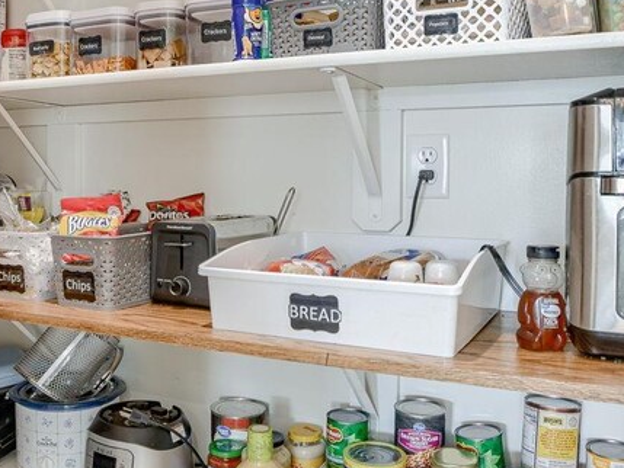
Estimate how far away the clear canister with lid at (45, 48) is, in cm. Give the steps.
Endpoints: (47, 11), (49, 78)
Real size: about 14.7 cm
Size in pixels = sqrt((49 - 47)^2 + (78 - 11)^2) = 67 px
Focal length: about 670 px
Depth = focal length * real size / size in pixels = 670 * 14.7 / 67 = 147.0 cm
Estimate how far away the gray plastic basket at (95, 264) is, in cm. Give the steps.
Endpoints: (54, 269), (150, 269)
Real size: about 18.7 cm
Size in pixels = 150 - 54 = 96 px
Depth = focal length * real size / size in pixels = 670 * 18.7 / 96 = 130.5 cm
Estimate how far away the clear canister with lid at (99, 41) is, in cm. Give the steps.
Endpoints: (103, 9), (103, 74)
Real size: about 13.8 cm
Size in pixels = 74 - 9 = 65 px
Depth = focal length * real size / size in pixels = 670 * 13.8 / 65 = 142.2 cm
